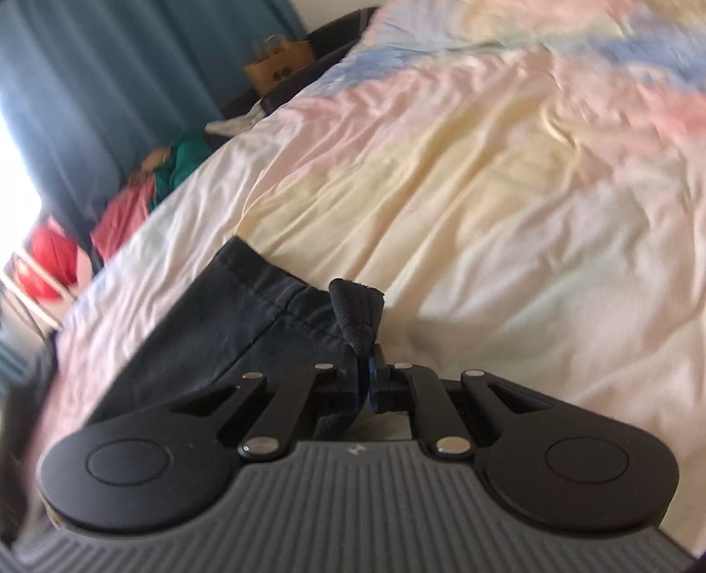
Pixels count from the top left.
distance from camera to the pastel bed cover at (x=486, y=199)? 22.1 centimetres
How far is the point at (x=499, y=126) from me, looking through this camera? 26.8 centimetres
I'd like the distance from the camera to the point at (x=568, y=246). 16.5 centimetres
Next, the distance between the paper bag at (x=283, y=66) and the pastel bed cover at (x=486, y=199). 143.6 centimetres
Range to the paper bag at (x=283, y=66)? 125.5 centimetres
